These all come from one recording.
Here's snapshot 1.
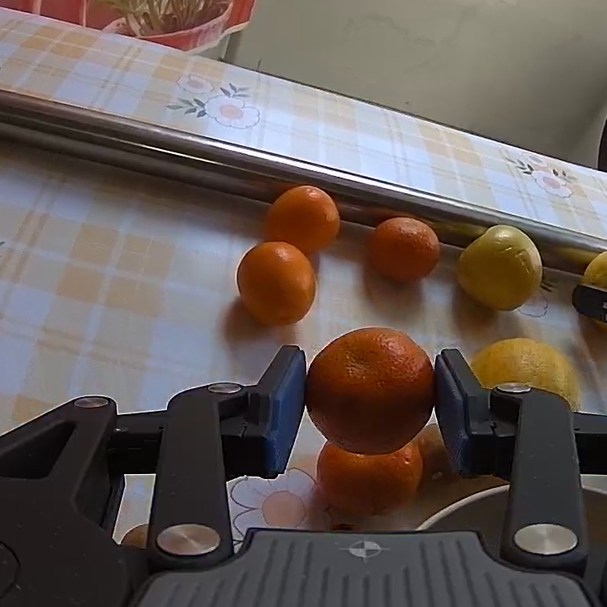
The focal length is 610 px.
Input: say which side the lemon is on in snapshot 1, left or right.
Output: right
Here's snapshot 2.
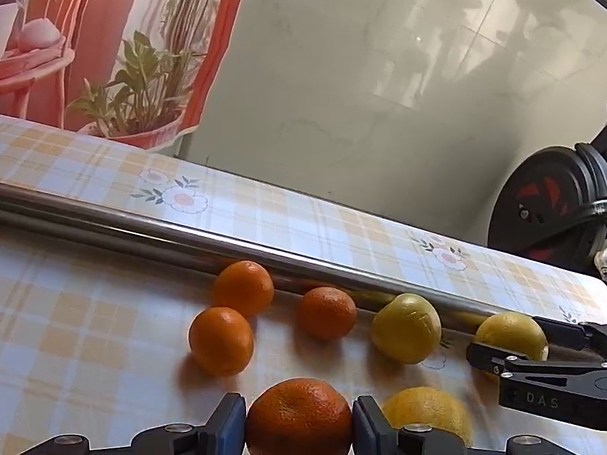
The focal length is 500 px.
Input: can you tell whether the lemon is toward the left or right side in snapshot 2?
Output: right
